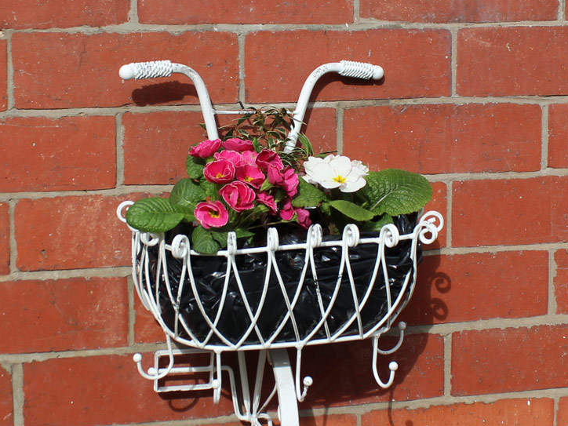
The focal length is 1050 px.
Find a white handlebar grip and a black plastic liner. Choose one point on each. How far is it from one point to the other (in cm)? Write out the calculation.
White handlebar grip: at (146, 70), depth ≈ 104.5 cm
Black plastic liner: at (275, 297), depth ≈ 97.7 cm
Gap across the image ≈ 25.9 cm
Depth gap = 104.5 - 97.7 = 6.8 cm
Total distance = √(gap across the image² + depth gap²) = √(25.9² + 6.8²) = 26.8 cm
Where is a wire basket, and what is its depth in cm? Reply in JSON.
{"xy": [282, 285], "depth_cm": 96.9}
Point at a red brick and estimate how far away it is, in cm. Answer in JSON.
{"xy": [105, 63], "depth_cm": 110.2}
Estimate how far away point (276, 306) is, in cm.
98.1
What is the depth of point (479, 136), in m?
1.171
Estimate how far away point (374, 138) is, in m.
1.153
